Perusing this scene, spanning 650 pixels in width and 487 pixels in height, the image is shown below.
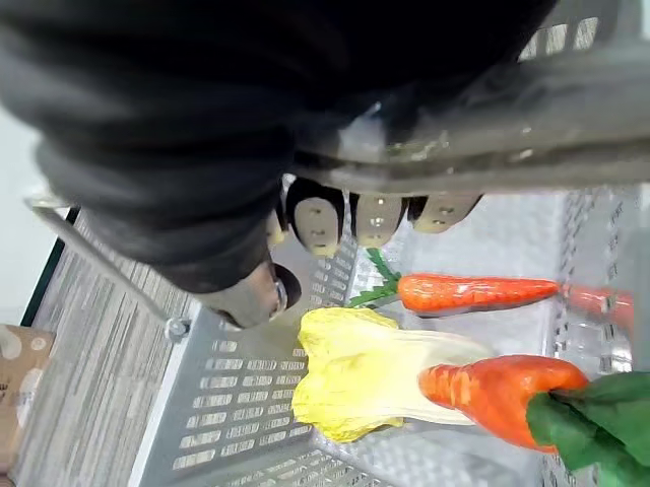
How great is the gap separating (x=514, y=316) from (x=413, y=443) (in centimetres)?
15.5

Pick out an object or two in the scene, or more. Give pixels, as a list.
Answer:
- yellow-white cabbage (367, 374)

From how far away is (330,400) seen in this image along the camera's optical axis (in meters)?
0.274

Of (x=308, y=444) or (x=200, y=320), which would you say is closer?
(x=200, y=320)

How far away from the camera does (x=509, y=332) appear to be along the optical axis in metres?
0.284

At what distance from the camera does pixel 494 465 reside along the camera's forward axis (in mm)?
262

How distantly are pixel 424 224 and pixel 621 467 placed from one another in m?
0.090

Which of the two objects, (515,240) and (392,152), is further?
(515,240)

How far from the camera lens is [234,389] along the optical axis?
240mm

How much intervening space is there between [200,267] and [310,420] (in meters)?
0.250

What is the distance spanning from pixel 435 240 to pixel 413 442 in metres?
0.204

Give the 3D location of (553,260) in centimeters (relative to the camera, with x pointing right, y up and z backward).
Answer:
(21.8, -0.4, -28.5)

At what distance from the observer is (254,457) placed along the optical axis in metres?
0.269

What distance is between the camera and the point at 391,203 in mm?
92

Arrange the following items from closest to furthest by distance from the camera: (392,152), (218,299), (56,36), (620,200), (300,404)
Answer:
(56,36) < (392,152) < (218,299) < (620,200) < (300,404)

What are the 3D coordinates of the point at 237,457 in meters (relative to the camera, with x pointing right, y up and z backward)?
(-0.066, -0.166, -0.252)

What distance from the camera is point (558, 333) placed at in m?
0.250

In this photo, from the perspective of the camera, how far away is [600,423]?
92 millimetres
